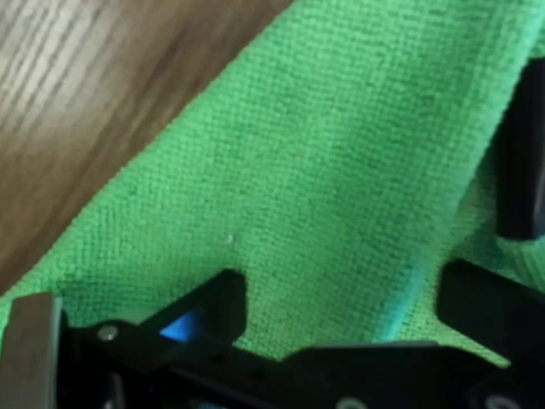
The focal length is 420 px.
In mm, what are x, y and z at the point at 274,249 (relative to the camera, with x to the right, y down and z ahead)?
(1, 15, 137)

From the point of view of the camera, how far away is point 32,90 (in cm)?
13.9

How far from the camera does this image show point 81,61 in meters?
0.138

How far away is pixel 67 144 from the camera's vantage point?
0.146m

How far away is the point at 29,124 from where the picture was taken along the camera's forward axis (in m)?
0.143

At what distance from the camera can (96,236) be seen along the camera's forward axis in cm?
12.4

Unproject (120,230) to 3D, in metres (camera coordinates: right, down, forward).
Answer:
(-0.046, 0.008, 0.125)

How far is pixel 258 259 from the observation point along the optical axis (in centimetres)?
13.8

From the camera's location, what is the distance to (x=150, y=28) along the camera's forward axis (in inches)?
5.42

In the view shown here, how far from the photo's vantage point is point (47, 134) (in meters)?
0.145

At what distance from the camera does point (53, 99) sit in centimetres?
14.1

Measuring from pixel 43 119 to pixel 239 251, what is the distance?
0.082m

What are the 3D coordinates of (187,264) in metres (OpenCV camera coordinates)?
(-0.028, 0.020, 0.134)
